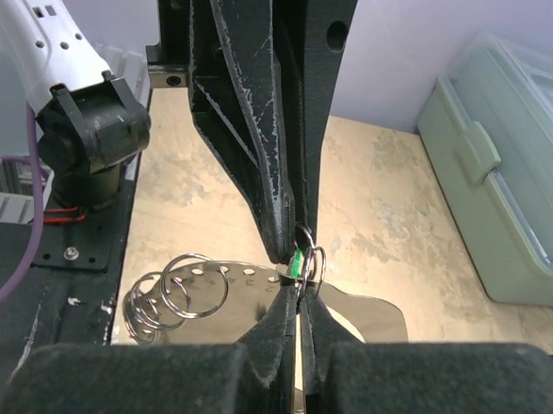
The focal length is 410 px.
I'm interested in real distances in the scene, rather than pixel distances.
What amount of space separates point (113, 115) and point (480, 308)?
521 mm

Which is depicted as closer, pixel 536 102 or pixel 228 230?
pixel 228 230

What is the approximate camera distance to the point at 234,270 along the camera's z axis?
0.151 metres

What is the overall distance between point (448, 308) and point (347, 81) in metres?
0.427

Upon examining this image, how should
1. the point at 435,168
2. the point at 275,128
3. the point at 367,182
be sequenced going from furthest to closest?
1. the point at 435,168
2. the point at 367,182
3. the point at 275,128

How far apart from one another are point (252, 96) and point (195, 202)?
1.323 feet

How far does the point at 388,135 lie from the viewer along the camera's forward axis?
0.759 meters

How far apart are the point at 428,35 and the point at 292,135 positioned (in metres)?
0.644

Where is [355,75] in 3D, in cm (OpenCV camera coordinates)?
(14.2, -23.5, 72.5)

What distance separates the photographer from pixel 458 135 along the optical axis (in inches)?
25.84

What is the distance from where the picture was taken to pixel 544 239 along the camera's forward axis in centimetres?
48.9

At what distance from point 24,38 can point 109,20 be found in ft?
1.041

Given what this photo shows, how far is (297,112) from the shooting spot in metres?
0.140

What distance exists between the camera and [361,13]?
0.642 metres

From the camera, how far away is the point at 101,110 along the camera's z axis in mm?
369

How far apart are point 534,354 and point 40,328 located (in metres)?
0.425

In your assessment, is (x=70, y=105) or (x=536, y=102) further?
(x=536, y=102)

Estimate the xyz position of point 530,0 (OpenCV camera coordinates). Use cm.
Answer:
(41.6, -33.9, 63.7)

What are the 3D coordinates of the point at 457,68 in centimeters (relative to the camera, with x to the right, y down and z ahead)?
(32.3, -24.9, 70.9)

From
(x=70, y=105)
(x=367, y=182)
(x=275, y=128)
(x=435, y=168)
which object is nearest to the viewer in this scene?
(x=275, y=128)

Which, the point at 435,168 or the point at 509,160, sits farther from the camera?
the point at 435,168

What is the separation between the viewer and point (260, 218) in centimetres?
15.6

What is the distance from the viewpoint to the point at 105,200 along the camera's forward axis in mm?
457
